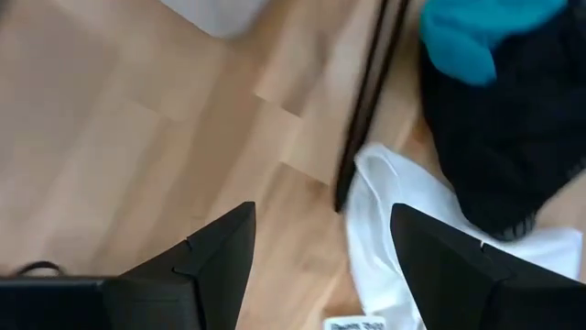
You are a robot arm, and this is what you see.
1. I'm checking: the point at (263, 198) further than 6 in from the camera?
Yes
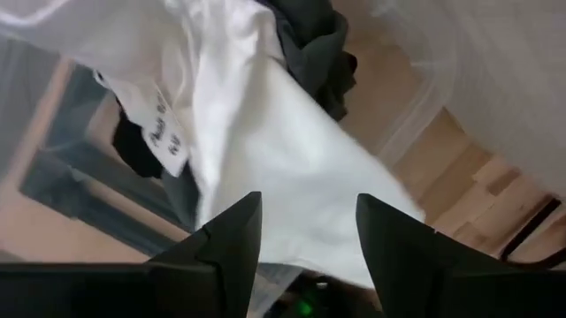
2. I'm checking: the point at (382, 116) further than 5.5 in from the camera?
Yes
